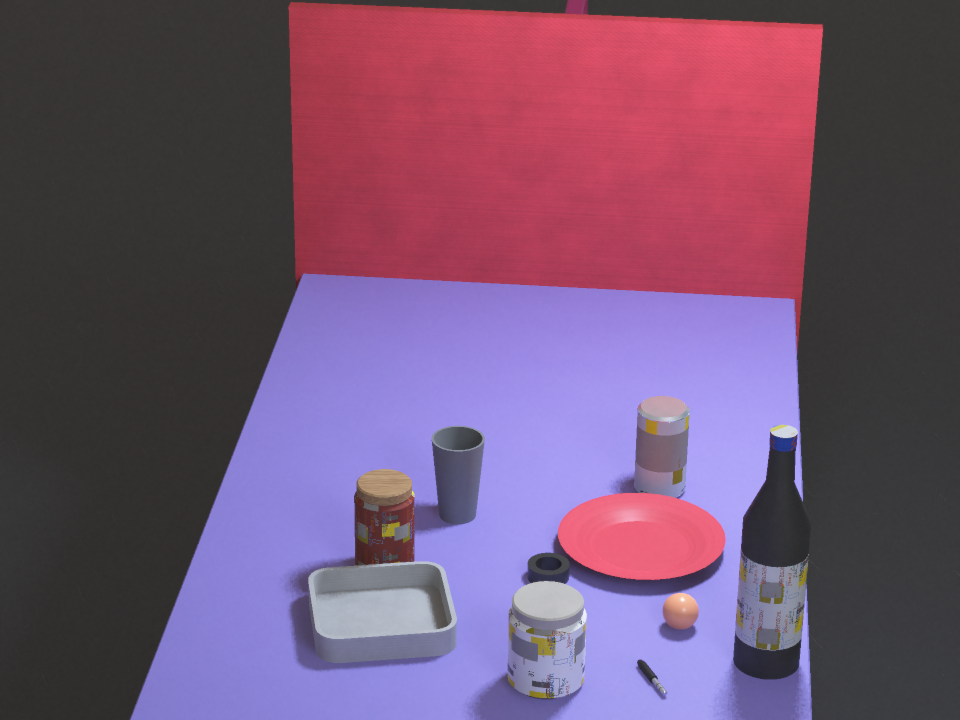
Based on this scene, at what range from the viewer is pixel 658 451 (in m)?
3.065

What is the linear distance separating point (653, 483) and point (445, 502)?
27.1 cm

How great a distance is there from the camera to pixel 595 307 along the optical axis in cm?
360.9

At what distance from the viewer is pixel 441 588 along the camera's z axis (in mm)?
2882

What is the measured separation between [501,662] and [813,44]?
3.762ft

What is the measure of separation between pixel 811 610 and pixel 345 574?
1.380 m

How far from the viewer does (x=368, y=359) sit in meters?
3.449

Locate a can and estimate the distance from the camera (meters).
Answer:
(661,446), 3.061 meters

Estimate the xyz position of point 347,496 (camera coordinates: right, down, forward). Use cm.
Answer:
(-17.0, 17.5, 310.4)

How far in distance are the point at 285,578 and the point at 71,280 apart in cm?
238.2

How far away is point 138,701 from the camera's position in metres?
2.696

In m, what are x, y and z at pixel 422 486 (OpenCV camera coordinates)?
(-0.074, 0.164, 3.129)

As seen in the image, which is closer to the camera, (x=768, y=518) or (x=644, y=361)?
(x=768, y=518)

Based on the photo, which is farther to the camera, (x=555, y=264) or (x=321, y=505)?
(x=555, y=264)

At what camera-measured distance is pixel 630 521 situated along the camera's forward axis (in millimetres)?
3048

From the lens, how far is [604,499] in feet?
10.064

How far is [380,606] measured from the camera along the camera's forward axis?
9.411ft

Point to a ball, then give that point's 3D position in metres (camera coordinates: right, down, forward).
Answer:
(680,611), at (0.233, 0.292, 2.811)
